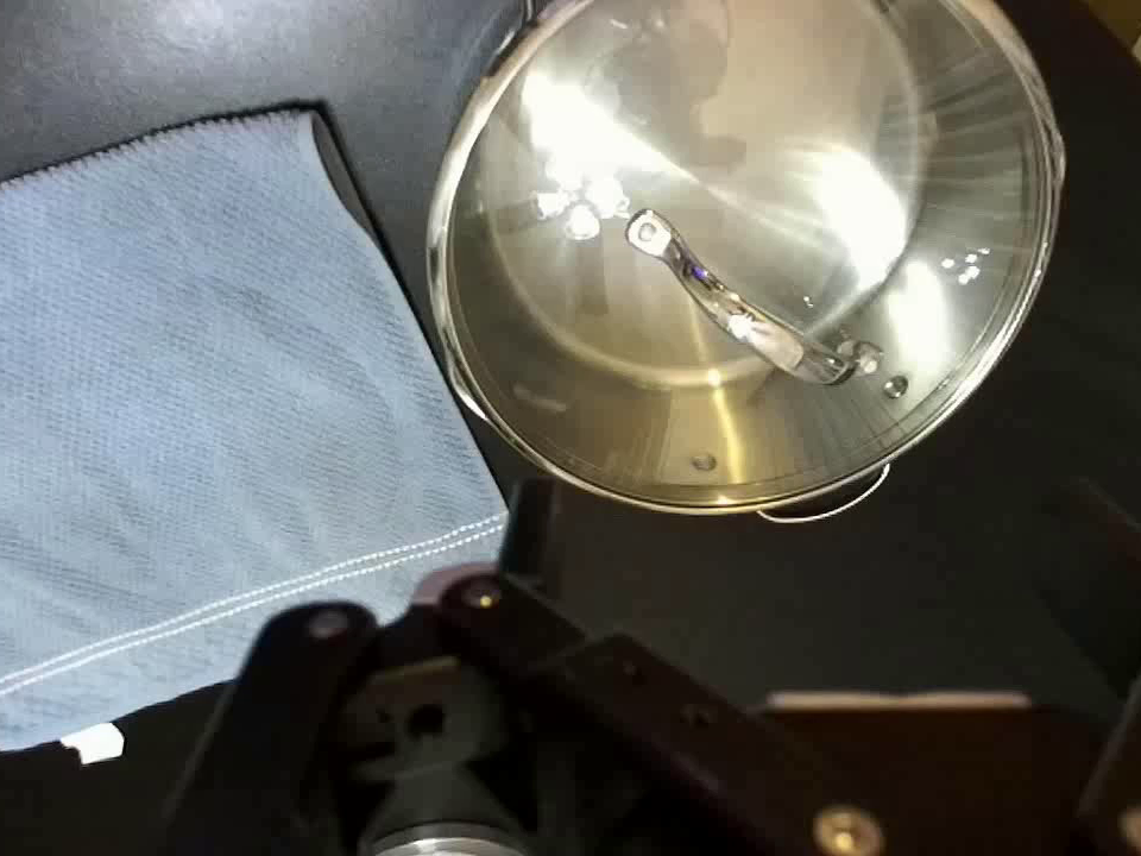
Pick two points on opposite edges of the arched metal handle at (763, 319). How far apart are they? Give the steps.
Actual size: about 9.9 cm
Edges: (625, 234), (854, 375)
Size in pixels = sqrt((854 - 625)^2 + (375 - 234)^2) = 269 px
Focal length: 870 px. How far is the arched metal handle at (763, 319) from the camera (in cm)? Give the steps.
Distance = focal length * actual size / size in pixels = 870 * 9.9 / 269 = 32.0 cm
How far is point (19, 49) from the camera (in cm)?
36.8
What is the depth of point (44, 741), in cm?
60.9
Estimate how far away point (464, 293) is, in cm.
42.0
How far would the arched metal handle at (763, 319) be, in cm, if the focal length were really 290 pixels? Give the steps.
Distance = focal length * actual size / size in pixels = 290 * 9.9 / 269 = 10.7 cm
